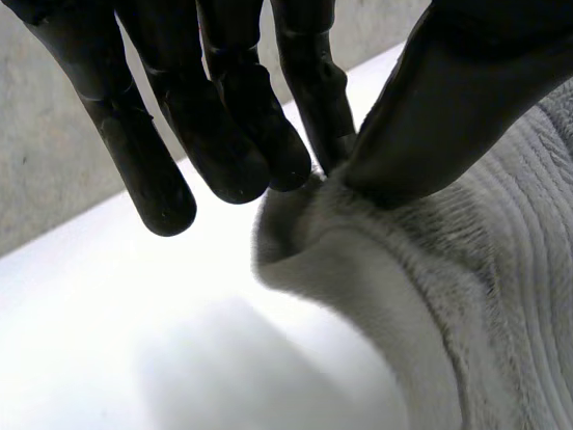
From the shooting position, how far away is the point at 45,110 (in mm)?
532

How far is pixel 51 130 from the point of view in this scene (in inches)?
21.35

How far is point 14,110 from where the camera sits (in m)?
0.513

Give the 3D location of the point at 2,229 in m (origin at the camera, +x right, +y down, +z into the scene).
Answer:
(-0.383, 0.019, 0.545)

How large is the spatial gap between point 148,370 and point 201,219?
0.194 metres

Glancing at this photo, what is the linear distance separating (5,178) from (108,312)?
0.265 m

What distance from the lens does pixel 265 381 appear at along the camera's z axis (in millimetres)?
312

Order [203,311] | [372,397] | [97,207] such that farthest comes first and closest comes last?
1. [97,207]
2. [203,311]
3. [372,397]

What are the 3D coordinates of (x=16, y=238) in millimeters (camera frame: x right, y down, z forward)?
(-373, 32, 557)

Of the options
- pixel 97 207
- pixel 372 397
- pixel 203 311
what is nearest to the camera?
pixel 372 397

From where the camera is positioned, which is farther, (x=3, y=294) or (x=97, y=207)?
(x=97, y=207)

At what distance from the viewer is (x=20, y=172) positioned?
1.763 feet

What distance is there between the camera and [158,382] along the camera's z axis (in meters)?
0.334

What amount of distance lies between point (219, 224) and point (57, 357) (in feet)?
0.682

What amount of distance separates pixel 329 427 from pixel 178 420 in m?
0.116

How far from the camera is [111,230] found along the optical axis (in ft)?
1.753

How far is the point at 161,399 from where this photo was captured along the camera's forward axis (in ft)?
1.055

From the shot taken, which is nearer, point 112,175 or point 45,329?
point 45,329

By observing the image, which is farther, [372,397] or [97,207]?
[97,207]

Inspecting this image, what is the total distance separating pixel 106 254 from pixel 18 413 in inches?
7.63

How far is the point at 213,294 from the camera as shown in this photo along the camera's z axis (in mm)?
392

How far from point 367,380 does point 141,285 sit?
0.257 m

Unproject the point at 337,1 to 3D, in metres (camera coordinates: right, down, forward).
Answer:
(0.091, -0.377, 0.727)
